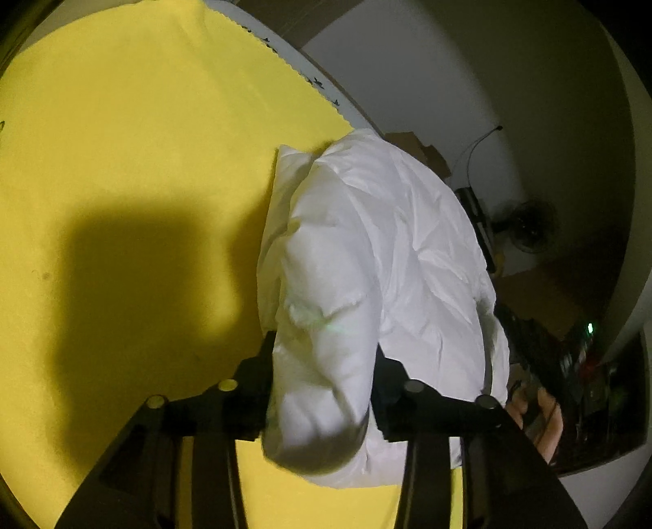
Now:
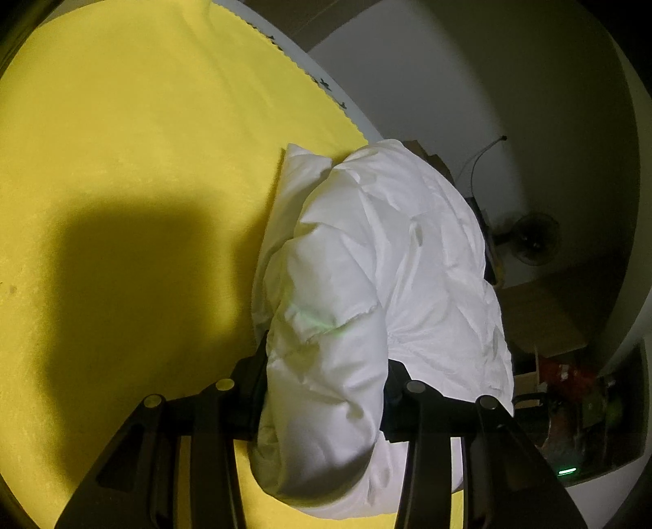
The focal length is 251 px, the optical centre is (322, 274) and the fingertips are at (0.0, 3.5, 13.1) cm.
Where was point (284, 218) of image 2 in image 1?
[278, 214]
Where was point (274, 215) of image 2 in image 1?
[271, 213]
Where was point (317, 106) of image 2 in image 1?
[311, 106]
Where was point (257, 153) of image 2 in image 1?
[254, 155]
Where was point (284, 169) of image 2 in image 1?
[278, 168]
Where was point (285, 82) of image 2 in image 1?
[279, 84]
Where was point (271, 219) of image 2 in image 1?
[269, 218]
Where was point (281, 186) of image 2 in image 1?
[276, 184]
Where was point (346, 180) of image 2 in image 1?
[328, 174]
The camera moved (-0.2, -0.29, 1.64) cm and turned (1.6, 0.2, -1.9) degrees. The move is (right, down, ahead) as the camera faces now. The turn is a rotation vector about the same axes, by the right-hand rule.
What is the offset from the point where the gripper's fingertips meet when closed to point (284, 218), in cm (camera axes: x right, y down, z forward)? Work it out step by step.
In image 1: (278, 214)
Lens distortion: small
Without the rotation = (278, 214) rotated by (-1.6, -0.2, 1.9) degrees = (279, 220)
Disparity in x = 279 - 284 = -5 px, too small to triangulate
Depth ≈ 14.1 cm
Right of the camera ≈ -2.2 cm
Down from the camera ≈ -3.3 cm
Offset = (right, down, depth) - fingertips = (-2.2, -3.3, 14.1) - (0.0, 3.5, 13.1) = (-2.2, -6.8, 1.0) cm
If I closed now, would that point be between the fingertips? no
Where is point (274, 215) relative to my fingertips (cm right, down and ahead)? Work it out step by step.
In image 1: (271, 213)
Lens distortion: small
Without the rotation = (271, 213) rotated by (-1.6, -0.2, 1.9) degrees = (272, 219)
Disparity in y = 219 - 215 = 4 px, too small to triangulate
Depth ≈ 14.3 cm
Right of the camera ≈ -2.8 cm
Down from the camera ≈ -3.5 cm
Offset = (right, down, depth) - fingertips = (-2.8, -3.5, 14.3) - (0.0, 3.5, 13.1) = (-2.8, -7.0, 1.2) cm
If I closed now, would that point be between the fingertips? no
